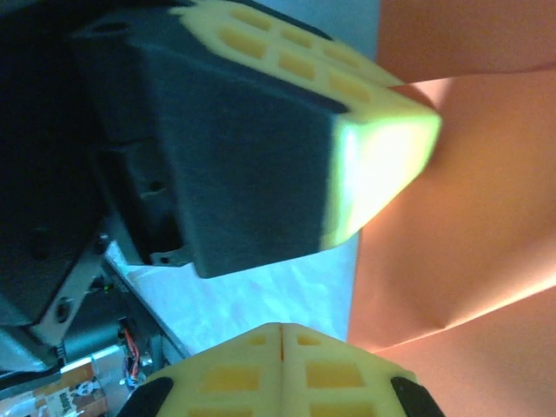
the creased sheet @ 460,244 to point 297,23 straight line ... 0.073m
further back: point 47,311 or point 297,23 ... point 297,23
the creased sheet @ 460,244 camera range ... 0.089m
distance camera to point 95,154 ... 0.070m
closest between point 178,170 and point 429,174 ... point 178,170
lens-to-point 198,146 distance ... 0.061m
